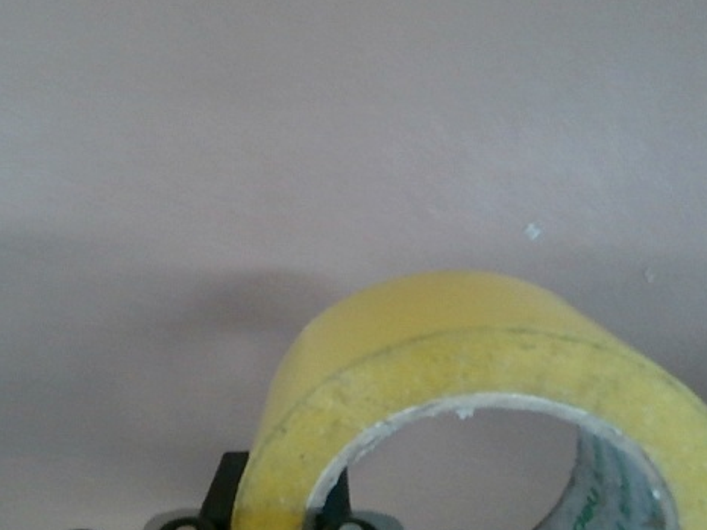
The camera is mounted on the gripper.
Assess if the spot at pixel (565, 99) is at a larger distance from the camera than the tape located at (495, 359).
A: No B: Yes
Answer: B
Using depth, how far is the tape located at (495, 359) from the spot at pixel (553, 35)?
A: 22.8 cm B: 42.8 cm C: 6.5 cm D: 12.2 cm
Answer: A
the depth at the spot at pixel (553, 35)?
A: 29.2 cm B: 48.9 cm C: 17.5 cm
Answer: A
